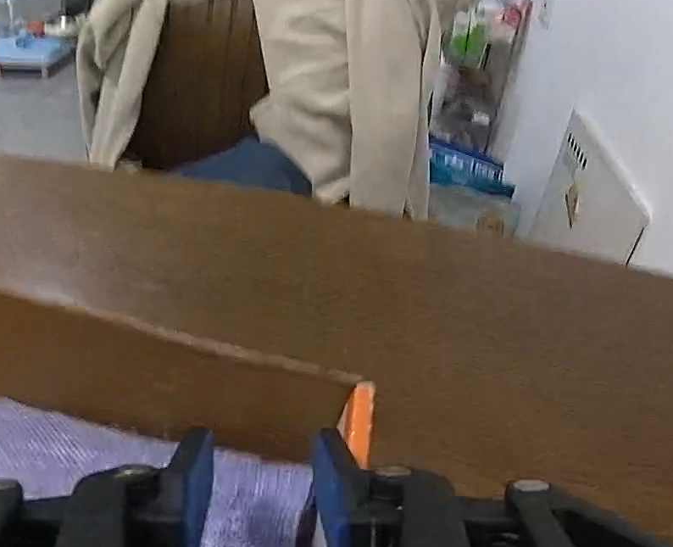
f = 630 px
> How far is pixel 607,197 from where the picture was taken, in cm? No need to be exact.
102cm or so.
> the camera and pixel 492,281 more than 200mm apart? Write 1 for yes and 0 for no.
1
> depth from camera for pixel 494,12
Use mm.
Maybe 1635mm.
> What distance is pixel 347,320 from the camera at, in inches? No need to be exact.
13in, roughly.
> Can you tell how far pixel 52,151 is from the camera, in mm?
About 1896mm from the camera.
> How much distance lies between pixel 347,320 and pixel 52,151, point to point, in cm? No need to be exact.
My estimate is 187cm.
